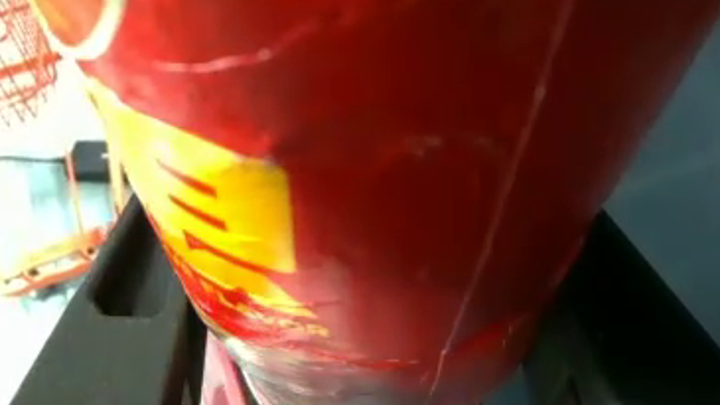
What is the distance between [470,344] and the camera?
0.085 meters

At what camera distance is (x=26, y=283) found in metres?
1.181

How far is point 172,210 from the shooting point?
0.064 m

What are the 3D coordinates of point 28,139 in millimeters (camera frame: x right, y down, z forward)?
(-727, -139, 1370)

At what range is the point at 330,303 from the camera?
7.1 cm

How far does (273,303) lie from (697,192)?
0.294 meters

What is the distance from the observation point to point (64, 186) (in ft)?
4.409

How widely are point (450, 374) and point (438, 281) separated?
1.08 inches

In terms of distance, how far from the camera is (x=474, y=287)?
7.2 cm

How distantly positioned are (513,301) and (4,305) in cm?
128.5

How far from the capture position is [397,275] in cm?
6.6

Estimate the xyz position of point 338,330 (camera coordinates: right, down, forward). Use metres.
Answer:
(-0.002, 0.015, 0.077)

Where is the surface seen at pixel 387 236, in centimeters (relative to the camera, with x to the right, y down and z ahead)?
(0.3, 0.3, 6.0)

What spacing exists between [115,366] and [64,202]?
4.501ft

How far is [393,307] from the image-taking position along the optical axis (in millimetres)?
72

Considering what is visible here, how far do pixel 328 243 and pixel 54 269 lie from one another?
1.289 metres

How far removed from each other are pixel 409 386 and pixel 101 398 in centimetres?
4.0

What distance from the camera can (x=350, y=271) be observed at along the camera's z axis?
0.214 ft
